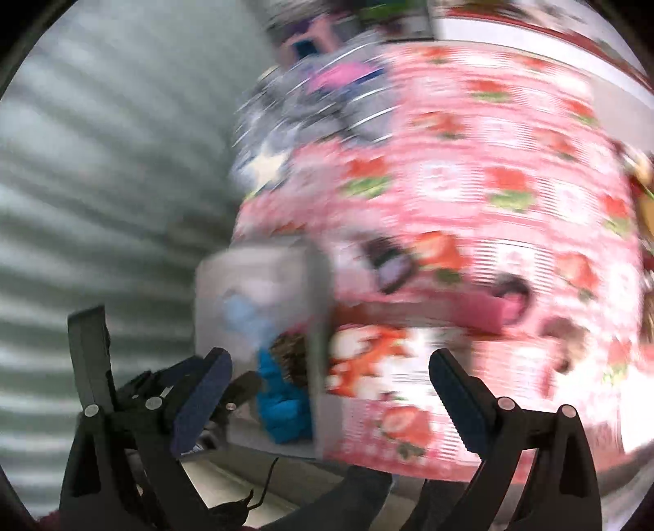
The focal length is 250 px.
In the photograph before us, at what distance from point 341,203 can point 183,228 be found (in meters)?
0.64

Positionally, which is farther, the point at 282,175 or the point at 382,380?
the point at 282,175

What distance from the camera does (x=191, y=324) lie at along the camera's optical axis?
822mm

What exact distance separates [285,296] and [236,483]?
0.63 m

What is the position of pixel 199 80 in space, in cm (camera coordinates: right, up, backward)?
(-50.5, 77.5, -65.0)

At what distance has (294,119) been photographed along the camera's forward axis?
0.41 meters

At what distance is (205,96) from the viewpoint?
70.7 cm

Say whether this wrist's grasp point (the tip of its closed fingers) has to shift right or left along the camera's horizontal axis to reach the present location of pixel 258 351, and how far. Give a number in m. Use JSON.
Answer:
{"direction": "left", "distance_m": 0.108}

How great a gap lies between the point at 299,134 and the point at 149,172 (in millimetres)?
540

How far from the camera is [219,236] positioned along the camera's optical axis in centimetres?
92.4

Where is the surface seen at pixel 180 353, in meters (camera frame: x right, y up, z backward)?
(-0.539, -0.267, -0.771)

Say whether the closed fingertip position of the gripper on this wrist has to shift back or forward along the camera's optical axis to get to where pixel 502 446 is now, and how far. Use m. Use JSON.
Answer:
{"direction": "back", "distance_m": 0.081}

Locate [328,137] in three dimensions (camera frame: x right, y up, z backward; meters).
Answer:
(-0.003, 0.278, -0.436)

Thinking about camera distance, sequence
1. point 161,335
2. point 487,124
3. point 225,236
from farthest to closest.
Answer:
point 225,236
point 161,335
point 487,124

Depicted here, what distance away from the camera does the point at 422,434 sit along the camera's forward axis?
11.19 inches

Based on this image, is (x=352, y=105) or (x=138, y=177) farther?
(x=138, y=177)

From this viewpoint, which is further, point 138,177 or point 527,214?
point 138,177

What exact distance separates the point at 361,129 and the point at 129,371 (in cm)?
88.9

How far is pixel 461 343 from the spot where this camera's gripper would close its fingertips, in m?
0.19

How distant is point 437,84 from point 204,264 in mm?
579

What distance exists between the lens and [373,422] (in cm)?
31.4

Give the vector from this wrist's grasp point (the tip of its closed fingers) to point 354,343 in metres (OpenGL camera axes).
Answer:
(0.027, -0.037, -0.155)

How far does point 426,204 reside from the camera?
1.137 ft

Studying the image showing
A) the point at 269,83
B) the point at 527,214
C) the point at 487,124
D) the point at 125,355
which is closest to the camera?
the point at 527,214

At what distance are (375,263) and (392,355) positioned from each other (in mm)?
117

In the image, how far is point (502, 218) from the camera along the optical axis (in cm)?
29.9

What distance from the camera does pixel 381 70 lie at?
35.5 centimetres
